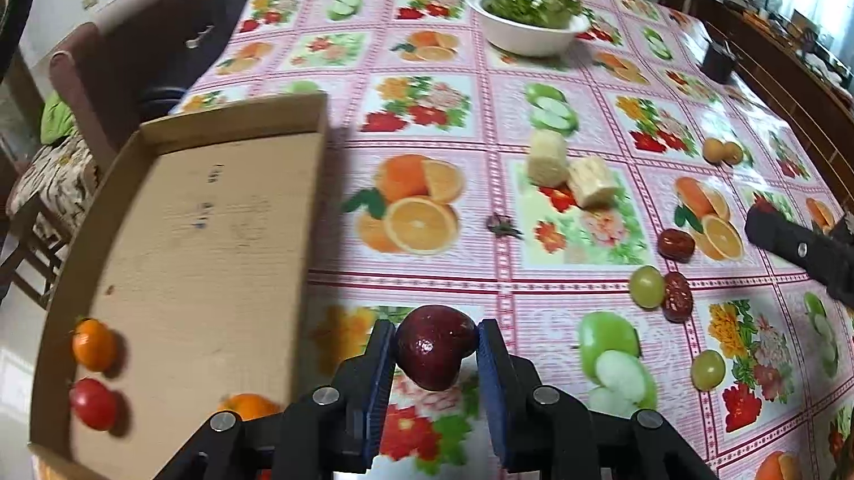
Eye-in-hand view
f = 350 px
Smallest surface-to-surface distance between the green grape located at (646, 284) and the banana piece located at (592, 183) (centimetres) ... 5.8 cm
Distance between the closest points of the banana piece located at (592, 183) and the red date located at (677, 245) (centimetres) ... 4.2 cm
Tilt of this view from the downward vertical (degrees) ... 35°
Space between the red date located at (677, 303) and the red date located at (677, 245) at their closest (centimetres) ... 2.2 cm
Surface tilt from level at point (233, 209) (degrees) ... 3°
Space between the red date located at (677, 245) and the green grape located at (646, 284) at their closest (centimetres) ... 3.0 cm
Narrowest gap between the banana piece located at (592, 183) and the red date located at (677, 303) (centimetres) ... 6.5 cm
